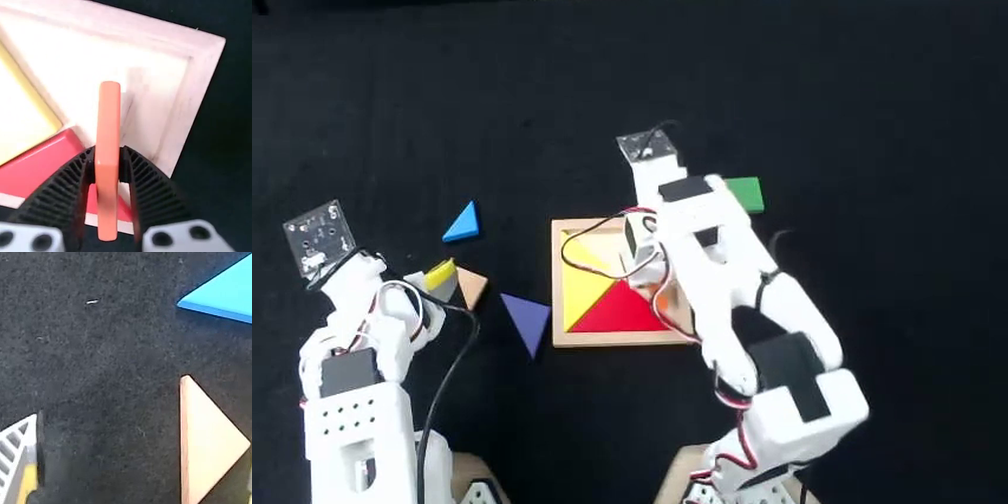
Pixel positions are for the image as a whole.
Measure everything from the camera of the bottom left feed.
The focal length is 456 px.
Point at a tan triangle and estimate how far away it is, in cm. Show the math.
Pixel: (206, 441)
Edge pixels: (180, 443), (250, 443)
Apparent span = 250 − 180 = 70 px
Actual span ≈ 2.5 cm
Depth = focal length × actual span ÷ apparent span = 456 × 2.5 ÷ 70 = 16.3 cm
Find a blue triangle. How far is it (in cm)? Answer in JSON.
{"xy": [238, 287], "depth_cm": 17.6}
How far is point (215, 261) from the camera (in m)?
0.185
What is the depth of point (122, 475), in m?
0.165
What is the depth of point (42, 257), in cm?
17.6
